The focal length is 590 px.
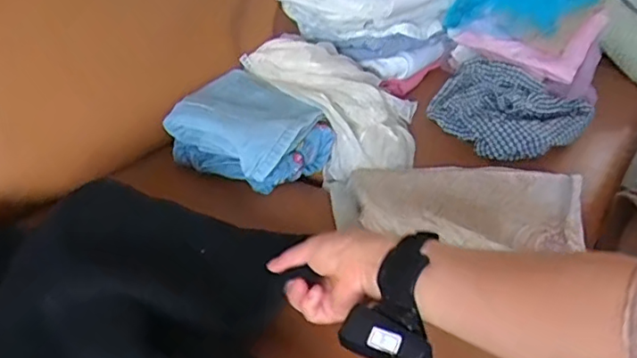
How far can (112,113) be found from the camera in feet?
2.628

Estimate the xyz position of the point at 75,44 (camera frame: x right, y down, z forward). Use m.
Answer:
(-0.315, -0.174, 0.761)

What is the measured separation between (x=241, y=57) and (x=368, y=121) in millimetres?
237

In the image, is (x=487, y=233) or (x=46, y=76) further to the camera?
(x=46, y=76)

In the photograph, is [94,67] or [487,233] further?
[94,67]

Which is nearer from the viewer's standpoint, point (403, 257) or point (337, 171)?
point (403, 257)

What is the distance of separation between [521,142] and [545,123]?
50 millimetres

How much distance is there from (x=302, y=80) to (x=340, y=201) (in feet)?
0.722

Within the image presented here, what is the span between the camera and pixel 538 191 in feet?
2.299

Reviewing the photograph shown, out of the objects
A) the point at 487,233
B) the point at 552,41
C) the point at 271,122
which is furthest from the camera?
the point at 552,41

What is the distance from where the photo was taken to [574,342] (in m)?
0.360

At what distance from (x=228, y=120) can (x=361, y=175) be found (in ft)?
0.598

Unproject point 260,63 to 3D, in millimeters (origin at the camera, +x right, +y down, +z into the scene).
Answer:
(-89, -178, 904)

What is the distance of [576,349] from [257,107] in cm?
53.0

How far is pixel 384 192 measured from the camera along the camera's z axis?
701 millimetres

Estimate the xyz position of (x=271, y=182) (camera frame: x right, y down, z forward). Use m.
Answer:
(-0.059, 0.004, 0.742)

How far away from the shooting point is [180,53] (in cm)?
84.9

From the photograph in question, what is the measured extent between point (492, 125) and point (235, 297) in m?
0.431

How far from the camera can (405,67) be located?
98.3 centimetres

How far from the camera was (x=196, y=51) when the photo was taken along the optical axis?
2.837 ft

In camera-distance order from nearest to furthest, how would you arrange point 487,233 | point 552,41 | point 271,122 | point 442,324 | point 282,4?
point 442,324, point 487,233, point 271,122, point 552,41, point 282,4

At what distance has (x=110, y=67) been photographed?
2.603 feet

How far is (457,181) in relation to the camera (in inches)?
28.21
